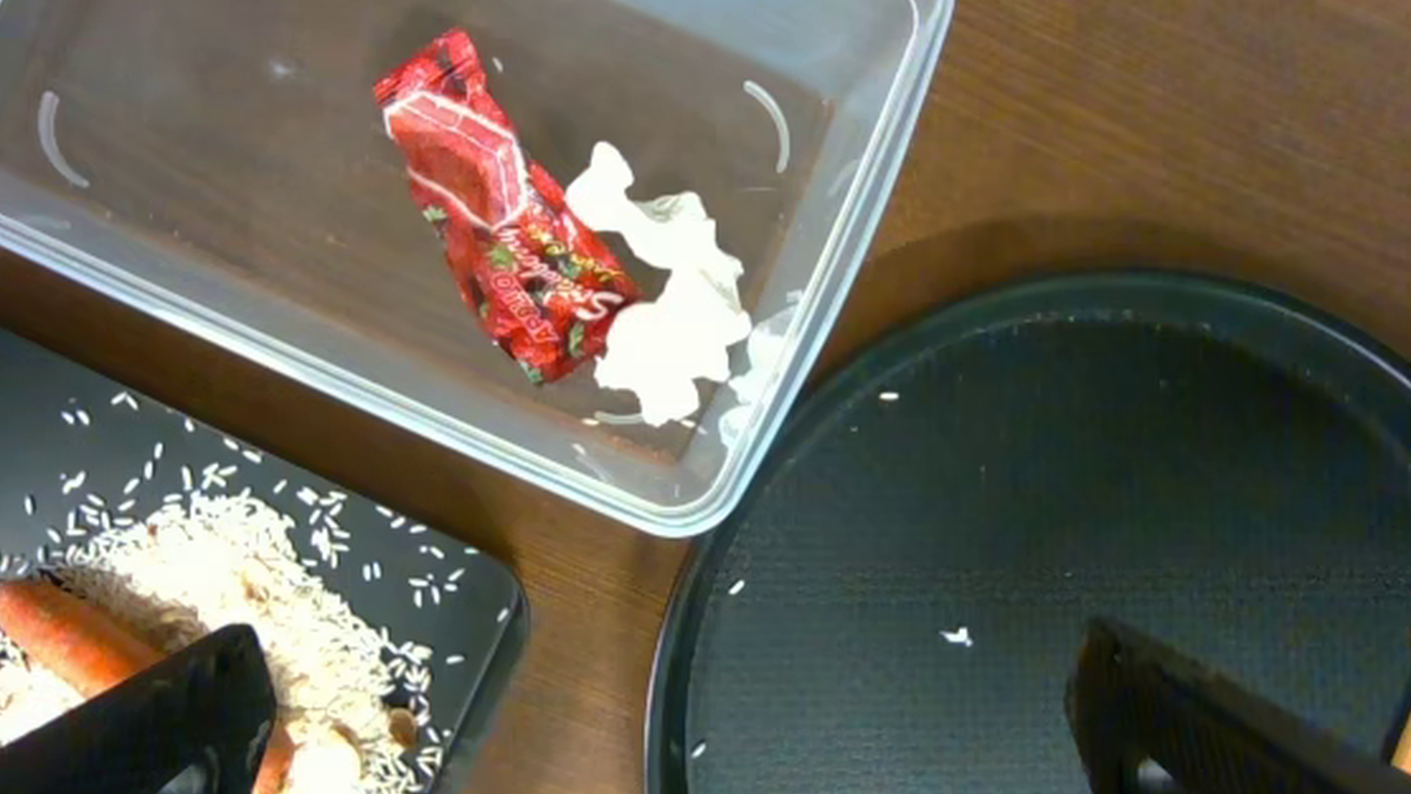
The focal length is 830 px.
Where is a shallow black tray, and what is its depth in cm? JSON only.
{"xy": [460, 602], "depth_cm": 31.3}
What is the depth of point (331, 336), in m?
0.31
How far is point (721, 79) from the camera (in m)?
0.33
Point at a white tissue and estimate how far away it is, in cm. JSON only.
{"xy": [673, 310], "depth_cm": 29.1}
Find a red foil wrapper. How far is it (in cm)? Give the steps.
Location: (498, 216)
Edges: (398, 66), (594, 360)
Span in pixels = √((594 − 398)² + (360 − 66)²) = 353 px
Actual span ≈ 13.1 cm
Distance = focal length × actual span ÷ span in pixels = 830 × 13.1 ÷ 353 = 30.8 cm
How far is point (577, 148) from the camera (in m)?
0.32
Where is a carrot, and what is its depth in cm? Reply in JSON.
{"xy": [82, 635], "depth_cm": 29.0}
